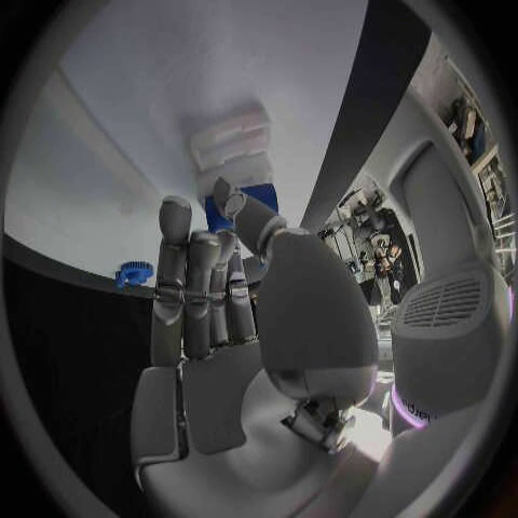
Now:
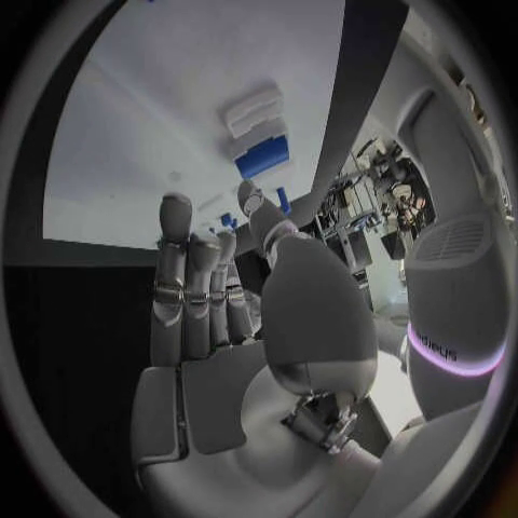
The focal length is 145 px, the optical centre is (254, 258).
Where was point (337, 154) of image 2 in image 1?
[325, 206]
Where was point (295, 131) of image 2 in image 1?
[281, 174]
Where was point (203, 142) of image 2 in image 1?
[163, 171]
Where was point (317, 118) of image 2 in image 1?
[310, 162]
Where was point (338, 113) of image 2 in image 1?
[334, 160]
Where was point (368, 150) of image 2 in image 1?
[350, 201]
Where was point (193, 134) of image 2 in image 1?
[150, 158]
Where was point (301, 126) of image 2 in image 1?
[290, 170]
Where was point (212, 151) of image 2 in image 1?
[174, 184]
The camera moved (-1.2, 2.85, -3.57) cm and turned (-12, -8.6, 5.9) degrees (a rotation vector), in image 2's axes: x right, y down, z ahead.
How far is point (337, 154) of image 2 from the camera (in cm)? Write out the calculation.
Same point in image 1: (325, 206)
Lens distortion: too large to triangulate
Depth ~ 22.5 cm
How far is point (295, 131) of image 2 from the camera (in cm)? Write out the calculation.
Same point in image 1: (281, 174)
Lens distortion: too large to triangulate
Depth ~ 15.2 cm
